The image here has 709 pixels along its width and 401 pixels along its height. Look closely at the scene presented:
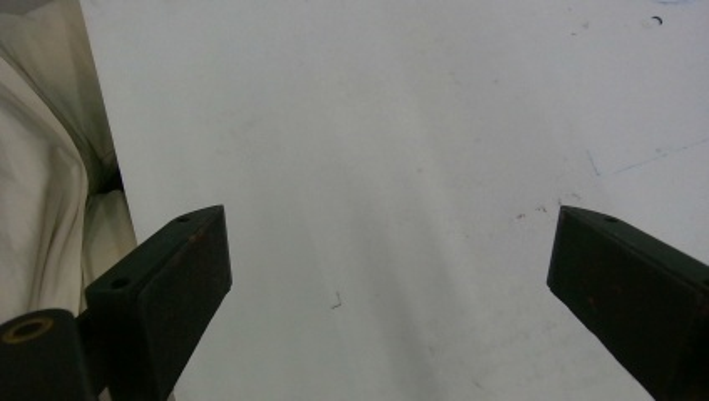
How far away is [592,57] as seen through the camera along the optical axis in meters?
0.197

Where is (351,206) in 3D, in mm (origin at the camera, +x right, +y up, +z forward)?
(-1, -4, 199)

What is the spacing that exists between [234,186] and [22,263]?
232 mm

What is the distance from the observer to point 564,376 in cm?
17.9

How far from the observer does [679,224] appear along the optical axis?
0.183 metres

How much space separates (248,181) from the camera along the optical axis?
0.676 ft

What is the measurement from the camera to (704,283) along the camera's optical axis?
6.2 centimetres

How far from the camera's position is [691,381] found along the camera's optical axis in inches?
2.44

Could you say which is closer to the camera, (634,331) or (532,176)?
(634,331)

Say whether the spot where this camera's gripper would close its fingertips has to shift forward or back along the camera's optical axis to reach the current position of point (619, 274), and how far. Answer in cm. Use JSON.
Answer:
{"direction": "back", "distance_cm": 3.7}

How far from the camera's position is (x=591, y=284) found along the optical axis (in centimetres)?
8.3

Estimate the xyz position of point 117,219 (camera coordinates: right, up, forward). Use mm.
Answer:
(-235, -20, 360)

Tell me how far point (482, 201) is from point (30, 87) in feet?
1.414

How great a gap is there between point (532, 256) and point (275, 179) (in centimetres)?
14.3

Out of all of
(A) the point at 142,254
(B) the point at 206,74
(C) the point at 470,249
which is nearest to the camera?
(A) the point at 142,254

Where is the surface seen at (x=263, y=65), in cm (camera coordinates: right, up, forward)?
(-5.3, 7.9, 21.4)

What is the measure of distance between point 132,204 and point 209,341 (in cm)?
9.2

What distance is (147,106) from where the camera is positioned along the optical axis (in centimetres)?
22.0

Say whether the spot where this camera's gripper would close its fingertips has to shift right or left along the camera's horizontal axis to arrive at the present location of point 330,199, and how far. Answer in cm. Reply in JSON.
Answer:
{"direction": "left", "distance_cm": 2.2}

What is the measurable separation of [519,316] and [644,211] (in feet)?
0.277

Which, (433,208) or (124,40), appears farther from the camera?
(124,40)

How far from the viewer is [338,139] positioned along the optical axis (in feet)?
0.670

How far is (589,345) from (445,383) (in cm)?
7.4

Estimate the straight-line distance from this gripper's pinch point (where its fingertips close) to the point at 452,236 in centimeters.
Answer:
9.1

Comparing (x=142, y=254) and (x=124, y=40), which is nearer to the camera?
(x=142, y=254)

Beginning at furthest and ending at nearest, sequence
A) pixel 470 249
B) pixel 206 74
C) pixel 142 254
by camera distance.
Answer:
1. pixel 206 74
2. pixel 470 249
3. pixel 142 254

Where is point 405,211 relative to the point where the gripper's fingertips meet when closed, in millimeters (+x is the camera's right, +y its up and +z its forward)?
(19, 0, 83)
